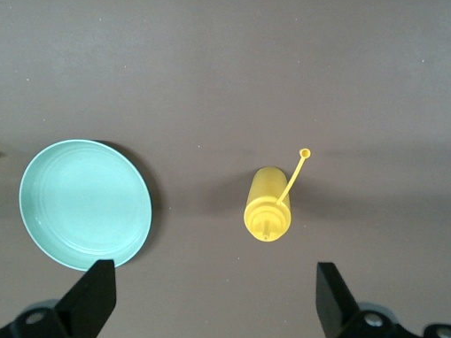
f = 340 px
Does the yellow squeeze bottle at pixel (x=268, y=210) lie on the left-hand or right-hand side of the gripper?
right
How far forward, along the gripper's axis, is the yellow squeeze bottle at pixel (x=268, y=210) from the tips of the jaws in cm? Digits only.
17.2
